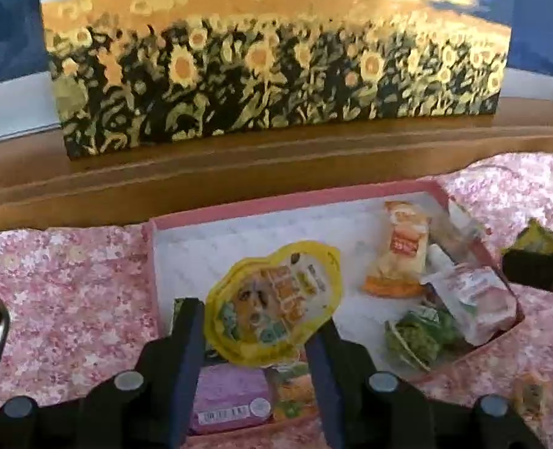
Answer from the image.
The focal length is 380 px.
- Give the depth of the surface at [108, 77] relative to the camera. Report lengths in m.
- 0.25 meters
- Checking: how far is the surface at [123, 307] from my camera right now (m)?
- 0.26 meters
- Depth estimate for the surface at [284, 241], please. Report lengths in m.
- 0.32 meters
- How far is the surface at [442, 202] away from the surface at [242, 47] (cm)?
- 24 centimeters
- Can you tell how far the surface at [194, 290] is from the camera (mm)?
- 272 millimeters
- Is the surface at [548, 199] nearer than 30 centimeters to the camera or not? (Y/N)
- N
